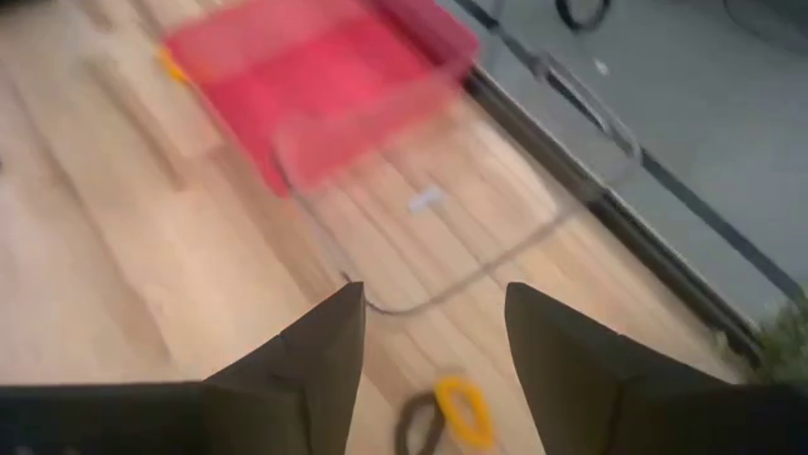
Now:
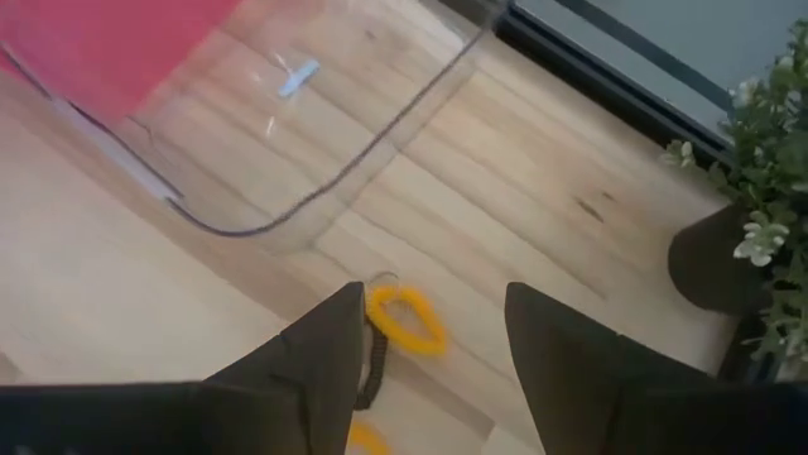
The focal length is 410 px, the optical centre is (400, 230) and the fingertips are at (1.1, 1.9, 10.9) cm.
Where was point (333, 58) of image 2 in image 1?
[456, 193]
